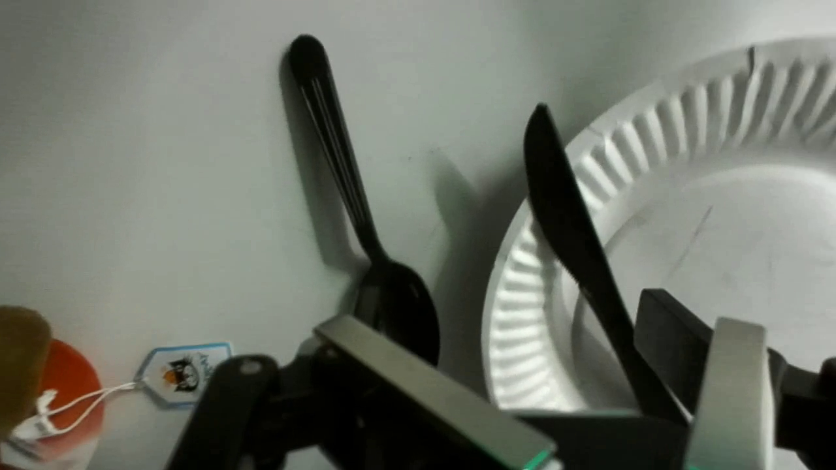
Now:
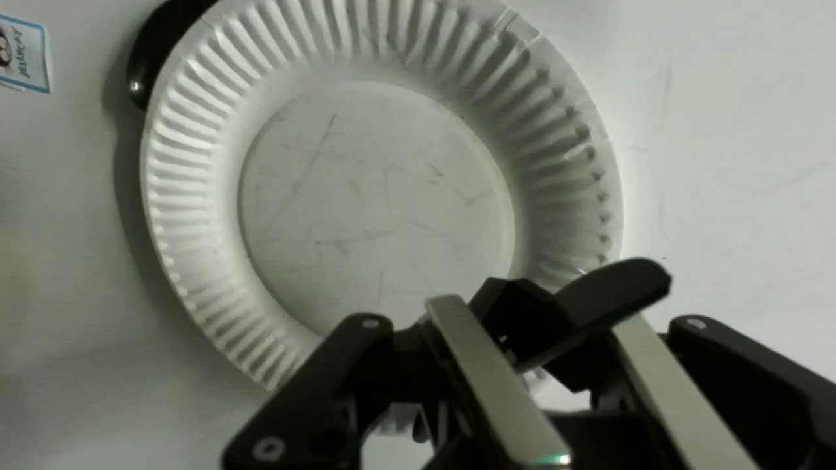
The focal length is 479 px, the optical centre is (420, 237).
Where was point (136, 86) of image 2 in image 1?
hidden
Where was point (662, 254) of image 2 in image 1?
out of view
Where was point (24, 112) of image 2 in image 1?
hidden
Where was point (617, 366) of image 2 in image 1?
on the gripper
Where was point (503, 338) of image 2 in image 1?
on the gripper
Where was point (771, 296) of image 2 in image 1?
out of view
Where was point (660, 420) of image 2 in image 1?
on the gripper
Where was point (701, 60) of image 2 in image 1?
out of view
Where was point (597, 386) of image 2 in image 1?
on the gripper
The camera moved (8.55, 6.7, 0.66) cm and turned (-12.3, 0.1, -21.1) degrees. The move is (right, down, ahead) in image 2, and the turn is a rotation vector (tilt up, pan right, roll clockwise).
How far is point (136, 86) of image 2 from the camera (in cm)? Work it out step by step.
Same point in image 1: hidden, so can't triangulate
Depth ≈ 21.7 cm
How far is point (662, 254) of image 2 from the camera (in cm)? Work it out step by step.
Same point in image 1: out of view, so can't triangulate
Depth ≈ 20.9 cm
